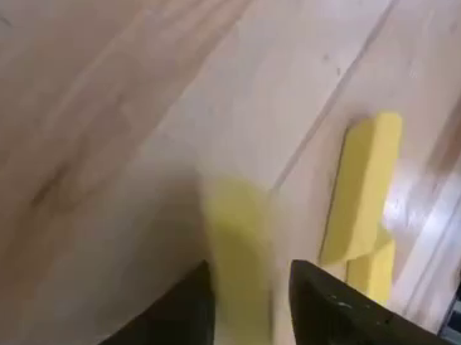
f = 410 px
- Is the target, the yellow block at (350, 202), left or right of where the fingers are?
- Right
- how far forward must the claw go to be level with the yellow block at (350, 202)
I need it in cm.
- 1.7 cm
